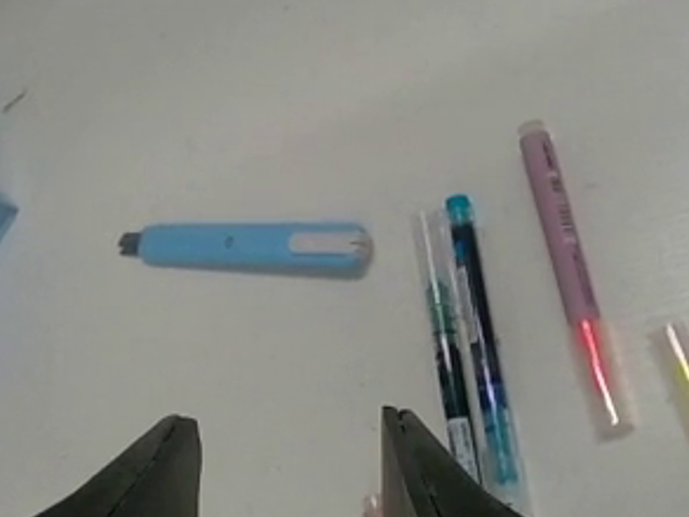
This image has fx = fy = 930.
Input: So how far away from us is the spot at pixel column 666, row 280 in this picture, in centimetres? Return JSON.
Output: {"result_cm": 32.2}
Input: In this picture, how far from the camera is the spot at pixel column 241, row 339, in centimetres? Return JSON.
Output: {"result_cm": 40.5}
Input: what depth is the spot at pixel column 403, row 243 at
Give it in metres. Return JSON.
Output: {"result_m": 0.377}
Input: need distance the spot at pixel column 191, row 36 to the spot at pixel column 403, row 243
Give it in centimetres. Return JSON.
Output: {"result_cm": 17.2}
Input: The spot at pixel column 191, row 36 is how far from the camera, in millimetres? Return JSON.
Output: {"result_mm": 470}
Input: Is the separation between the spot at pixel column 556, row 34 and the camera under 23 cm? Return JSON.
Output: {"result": false}
